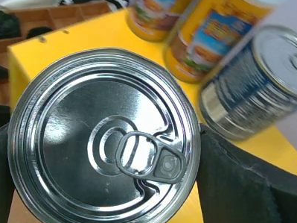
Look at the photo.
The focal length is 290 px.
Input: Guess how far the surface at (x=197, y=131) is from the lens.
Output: 12.8 cm or so.
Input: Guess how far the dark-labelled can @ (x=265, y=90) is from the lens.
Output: 27.2 cm or so.
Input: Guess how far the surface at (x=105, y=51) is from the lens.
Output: 12.5 cm or so.
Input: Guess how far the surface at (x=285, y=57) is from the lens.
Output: 28.9 cm or so.
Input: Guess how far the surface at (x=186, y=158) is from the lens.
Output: 12.5 cm or so.
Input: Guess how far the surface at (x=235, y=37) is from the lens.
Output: 30.0 cm or so.
